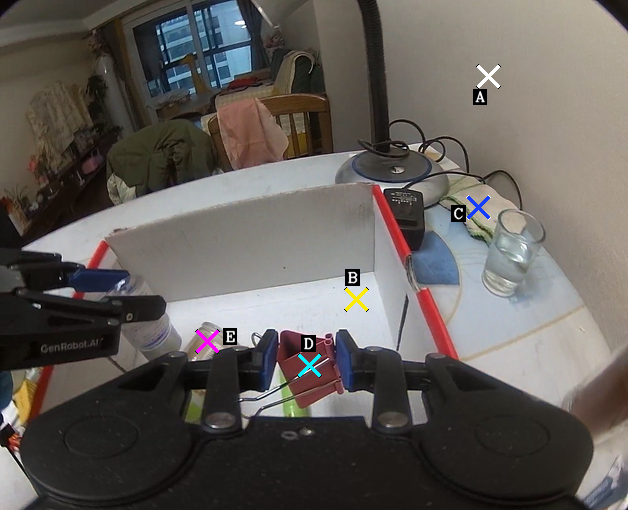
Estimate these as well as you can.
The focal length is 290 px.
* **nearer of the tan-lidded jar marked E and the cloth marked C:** the tan-lidded jar
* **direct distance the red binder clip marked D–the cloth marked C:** 341 millimetres
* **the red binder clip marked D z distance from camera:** 138 millimetres
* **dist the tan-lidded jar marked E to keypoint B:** 150 millimetres
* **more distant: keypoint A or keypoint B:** keypoint A
